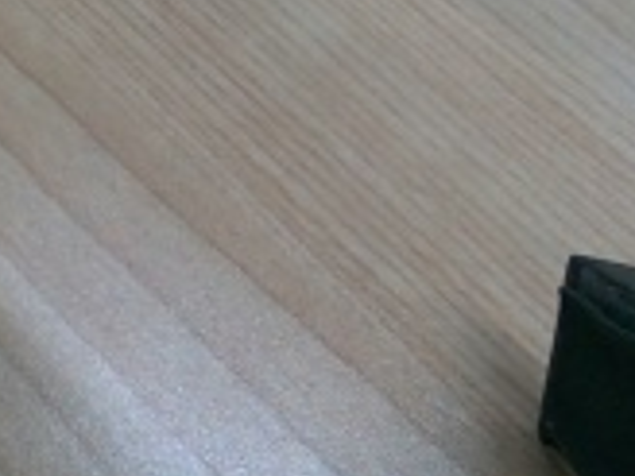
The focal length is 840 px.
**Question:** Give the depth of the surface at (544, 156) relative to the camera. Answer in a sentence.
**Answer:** The surface at (544, 156) lies at roughly 0.131m from the camera.

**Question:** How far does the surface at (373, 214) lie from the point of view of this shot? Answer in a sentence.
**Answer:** Looking through the camera, the surface at (373, 214) is about 0.121m away.

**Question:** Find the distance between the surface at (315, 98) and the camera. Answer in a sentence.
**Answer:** From where the picture was taken, the surface at (315, 98) is about 0.129m away.

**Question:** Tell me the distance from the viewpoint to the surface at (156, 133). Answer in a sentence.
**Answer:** The camera sees the surface at (156, 133) at a depth of 0.121m.

